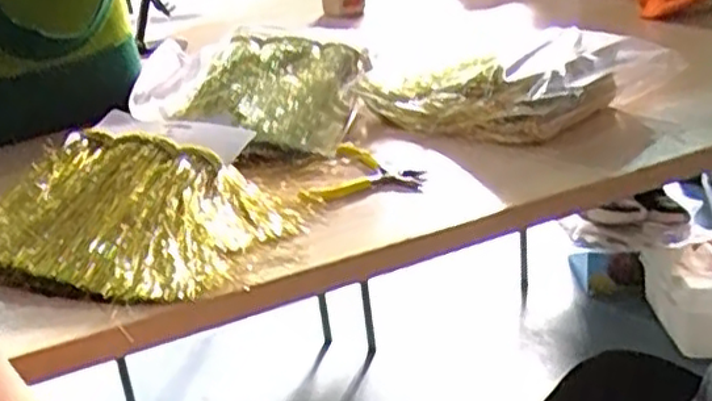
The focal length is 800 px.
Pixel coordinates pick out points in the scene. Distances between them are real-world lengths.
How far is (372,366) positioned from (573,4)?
870mm

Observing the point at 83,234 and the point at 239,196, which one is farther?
the point at 239,196

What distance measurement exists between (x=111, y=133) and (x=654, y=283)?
1.326 meters

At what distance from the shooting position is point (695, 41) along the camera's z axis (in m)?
1.116

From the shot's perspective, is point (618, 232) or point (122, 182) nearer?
point (122, 182)

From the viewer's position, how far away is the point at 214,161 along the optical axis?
0.696 meters

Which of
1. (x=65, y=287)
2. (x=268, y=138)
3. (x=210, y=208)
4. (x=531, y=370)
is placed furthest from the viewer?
(x=531, y=370)

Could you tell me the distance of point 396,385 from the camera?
5.844 ft

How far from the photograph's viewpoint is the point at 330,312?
177.3 centimetres

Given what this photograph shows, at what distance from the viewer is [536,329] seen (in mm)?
1802

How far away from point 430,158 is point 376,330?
1.051 m

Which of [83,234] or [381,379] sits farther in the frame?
[381,379]

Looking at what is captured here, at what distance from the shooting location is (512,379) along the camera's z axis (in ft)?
5.549

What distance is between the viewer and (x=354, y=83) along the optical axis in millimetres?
848

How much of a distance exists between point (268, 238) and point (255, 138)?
0.599 feet

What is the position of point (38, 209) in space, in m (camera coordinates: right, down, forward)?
(-0.250, 0.007, 0.635)

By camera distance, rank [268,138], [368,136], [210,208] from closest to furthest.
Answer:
1. [210,208]
2. [268,138]
3. [368,136]

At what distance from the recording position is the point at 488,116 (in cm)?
76.2

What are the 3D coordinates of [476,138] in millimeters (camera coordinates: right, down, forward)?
(115, -59, 767)

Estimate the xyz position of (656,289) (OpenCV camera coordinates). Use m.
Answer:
(0.649, 0.193, 1.732)

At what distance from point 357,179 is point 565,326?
3.866 feet

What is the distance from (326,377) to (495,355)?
377mm

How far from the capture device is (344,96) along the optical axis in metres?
0.833
